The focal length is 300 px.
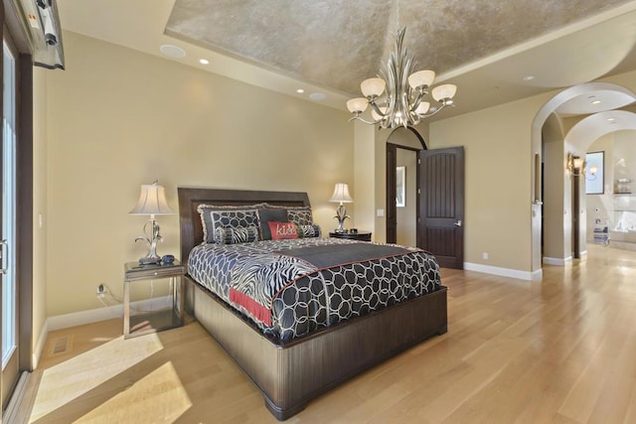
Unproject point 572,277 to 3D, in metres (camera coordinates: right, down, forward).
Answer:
(4.35, 1.12, 5.04)

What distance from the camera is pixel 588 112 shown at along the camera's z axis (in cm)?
569

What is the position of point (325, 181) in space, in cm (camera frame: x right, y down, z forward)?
(13, -54, 517)

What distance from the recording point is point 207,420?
1700 mm

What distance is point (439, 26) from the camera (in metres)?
3.34

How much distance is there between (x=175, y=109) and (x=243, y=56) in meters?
1.07

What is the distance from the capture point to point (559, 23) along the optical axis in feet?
10.0

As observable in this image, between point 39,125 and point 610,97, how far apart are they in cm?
768

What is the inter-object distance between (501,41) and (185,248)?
14.6ft

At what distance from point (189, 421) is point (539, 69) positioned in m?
5.22

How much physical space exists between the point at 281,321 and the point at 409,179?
622 centimetres

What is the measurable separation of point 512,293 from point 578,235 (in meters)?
4.26

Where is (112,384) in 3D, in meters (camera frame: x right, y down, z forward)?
(-1.42, 1.19, 2.04)

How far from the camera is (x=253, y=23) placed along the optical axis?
3.20 meters

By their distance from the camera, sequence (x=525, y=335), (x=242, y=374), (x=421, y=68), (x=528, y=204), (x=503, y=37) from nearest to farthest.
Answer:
(x=242, y=374) < (x=525, y=335) < (x=503, y=37) < (x=421, y=68) < (x=528, y=204)

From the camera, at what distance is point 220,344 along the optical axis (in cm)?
253

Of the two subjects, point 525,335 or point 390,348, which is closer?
point 390,348

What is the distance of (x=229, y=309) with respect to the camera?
92.0 inches

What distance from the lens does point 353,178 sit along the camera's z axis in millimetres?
5590

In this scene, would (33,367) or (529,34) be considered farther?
(529,34)

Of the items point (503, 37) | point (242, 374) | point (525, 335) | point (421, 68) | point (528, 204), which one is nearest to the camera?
point (242, 374)

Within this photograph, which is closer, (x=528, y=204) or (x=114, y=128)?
(x=114, y=128)

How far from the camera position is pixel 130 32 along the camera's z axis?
305 centimetres
